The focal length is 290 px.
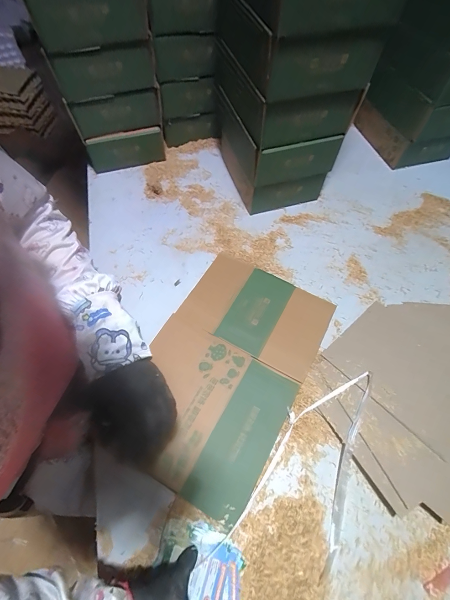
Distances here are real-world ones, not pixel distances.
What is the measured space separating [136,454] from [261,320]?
0.316 metres

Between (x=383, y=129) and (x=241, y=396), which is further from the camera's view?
(x=383, y=129)

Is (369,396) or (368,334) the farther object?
(368,334)

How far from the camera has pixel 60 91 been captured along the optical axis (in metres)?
0.622

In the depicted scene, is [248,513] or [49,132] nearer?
[248,513]

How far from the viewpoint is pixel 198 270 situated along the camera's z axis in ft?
2.152

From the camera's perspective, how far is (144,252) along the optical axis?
67.1cm

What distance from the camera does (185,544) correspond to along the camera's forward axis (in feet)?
1.360

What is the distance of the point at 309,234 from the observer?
71.8 cm

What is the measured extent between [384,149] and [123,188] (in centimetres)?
77.4

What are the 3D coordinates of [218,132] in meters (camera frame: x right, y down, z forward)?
(-0.019, -0.487, 0.853)

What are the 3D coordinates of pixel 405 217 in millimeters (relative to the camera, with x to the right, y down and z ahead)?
(462, -213, 754)

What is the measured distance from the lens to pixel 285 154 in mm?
614

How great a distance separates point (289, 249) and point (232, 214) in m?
0.172

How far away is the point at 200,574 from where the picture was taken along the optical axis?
388mm

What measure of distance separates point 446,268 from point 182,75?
79.0cm

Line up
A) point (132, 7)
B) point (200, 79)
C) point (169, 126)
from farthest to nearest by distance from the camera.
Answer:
point (169, 126) → point (200, 79) → point (132, 7)

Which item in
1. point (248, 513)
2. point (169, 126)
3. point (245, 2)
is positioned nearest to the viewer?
point (248, 513)

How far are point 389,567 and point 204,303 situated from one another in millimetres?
503

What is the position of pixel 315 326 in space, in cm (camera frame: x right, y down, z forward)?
(17.4, 5.1, 56.7)

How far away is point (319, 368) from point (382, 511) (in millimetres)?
230

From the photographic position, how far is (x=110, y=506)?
43.9cm

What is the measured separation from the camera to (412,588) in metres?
0.411
